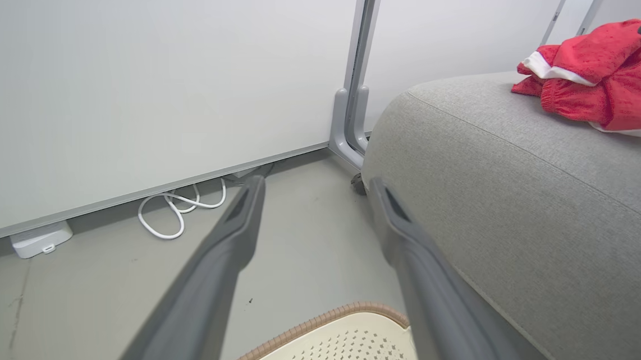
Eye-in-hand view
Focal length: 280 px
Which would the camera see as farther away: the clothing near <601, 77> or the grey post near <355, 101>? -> The grey post.
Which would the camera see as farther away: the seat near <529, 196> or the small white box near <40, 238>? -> The small white box.
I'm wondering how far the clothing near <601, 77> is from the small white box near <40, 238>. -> ~97.5 cm.
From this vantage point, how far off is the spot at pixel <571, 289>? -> ~30.7 cm.
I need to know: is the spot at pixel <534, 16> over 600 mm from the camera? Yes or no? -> Yes.
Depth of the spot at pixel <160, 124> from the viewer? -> ~53.3 cm.
